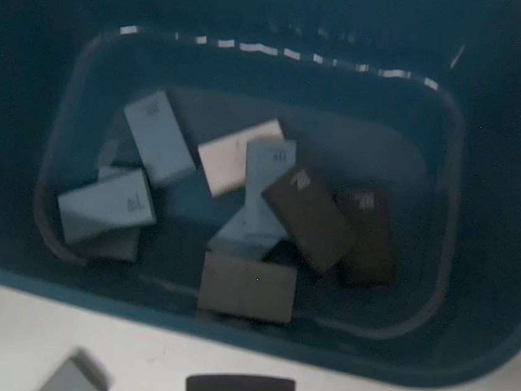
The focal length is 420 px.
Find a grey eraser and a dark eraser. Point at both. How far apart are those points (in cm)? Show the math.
Grey eraser: at (73, 390), depth ≈ 20.6 cm
Dark eraser: at (297, 198), depth ≈ 19.0 cm
Difference in the image plane ≈ 13.8 cm
Depth difference = 20.6 - 19.0 = 1.6 cm
Total distance = √(difference in the image plane² + depth difference²) = √(13.8² + 1.6²) = 13.9 cm
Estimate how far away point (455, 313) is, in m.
0.190
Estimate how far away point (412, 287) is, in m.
0.207
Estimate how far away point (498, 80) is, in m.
0.196
